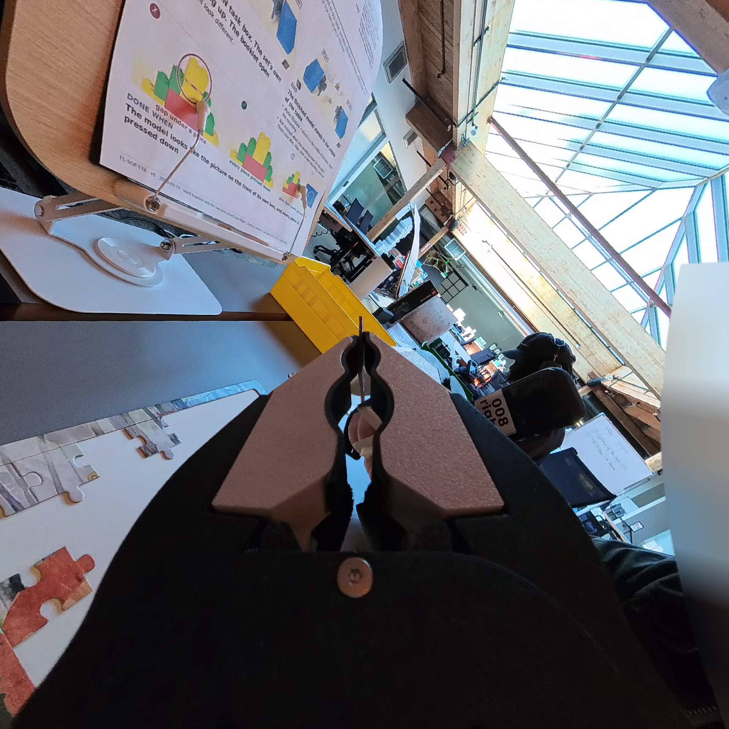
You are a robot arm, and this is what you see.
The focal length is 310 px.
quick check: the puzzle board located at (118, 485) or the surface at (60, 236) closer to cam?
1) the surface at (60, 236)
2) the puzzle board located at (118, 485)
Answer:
2
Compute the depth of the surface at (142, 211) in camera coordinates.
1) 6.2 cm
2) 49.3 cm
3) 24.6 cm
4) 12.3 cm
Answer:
3
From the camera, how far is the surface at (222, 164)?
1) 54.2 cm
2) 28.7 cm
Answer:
2
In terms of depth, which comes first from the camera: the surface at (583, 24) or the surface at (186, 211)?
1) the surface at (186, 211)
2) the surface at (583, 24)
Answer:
1
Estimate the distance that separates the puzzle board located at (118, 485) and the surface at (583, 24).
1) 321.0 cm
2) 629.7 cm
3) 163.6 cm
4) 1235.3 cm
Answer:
2
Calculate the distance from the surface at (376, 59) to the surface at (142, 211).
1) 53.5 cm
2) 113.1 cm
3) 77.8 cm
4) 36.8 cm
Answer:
4
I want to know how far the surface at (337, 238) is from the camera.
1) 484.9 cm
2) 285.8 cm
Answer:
1
